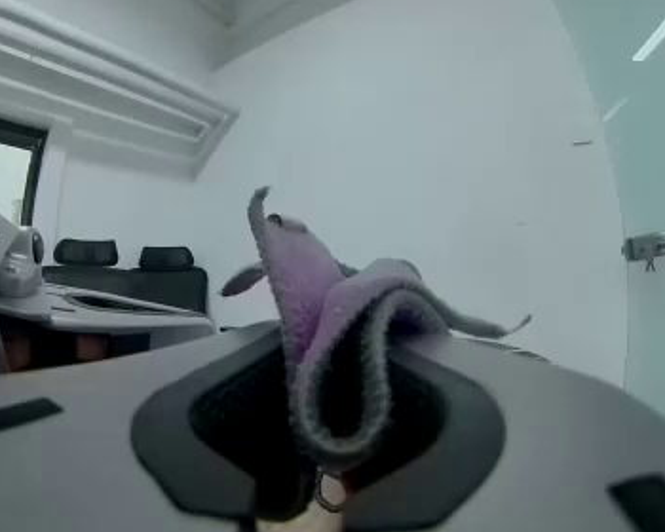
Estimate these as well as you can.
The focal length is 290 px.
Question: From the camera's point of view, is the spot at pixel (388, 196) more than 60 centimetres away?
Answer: Yes.

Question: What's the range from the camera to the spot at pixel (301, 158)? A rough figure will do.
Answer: Estimated at 1.47 metres.

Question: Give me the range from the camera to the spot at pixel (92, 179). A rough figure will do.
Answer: The camera is 1.36 metres from the spot at pixel (92, 179).

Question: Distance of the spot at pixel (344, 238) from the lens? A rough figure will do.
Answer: 1.38 metres or so.

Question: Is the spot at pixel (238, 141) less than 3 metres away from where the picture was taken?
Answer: Yes.

